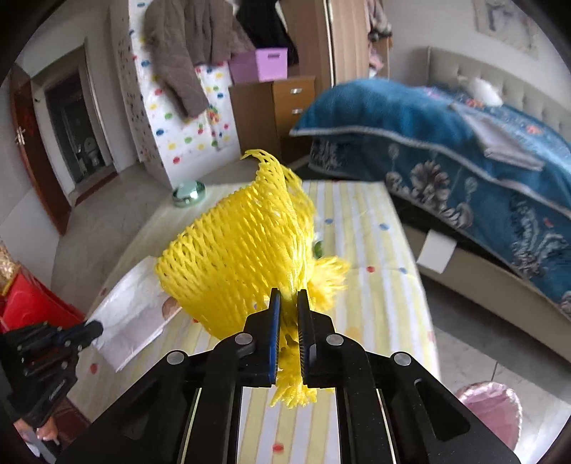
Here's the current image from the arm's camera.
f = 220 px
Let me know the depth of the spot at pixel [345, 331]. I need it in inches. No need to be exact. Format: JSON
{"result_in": 8}

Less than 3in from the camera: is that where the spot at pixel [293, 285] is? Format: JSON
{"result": false}

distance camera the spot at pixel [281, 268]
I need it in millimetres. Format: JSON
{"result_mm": 116}

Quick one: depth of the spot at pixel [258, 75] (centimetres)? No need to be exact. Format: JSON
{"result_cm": 104}

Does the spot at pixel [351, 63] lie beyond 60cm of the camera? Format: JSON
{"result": true}

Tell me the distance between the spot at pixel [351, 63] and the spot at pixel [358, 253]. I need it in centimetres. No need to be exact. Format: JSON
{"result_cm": 164}

